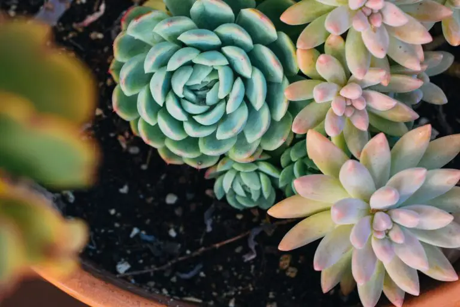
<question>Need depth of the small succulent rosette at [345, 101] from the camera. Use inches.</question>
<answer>Looks like 12.5 in.</answer>
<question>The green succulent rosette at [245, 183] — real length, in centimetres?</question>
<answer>Around 3.6 cm long.</answer>
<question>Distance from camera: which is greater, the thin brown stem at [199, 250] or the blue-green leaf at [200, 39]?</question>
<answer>I'd go with the thin brown stem.</answer>
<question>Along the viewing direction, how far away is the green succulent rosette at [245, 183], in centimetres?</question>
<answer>35.3 cm, roughly.</answer>
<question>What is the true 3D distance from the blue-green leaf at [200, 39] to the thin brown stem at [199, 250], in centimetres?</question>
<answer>Straight line: 12.5 cm.</answer>
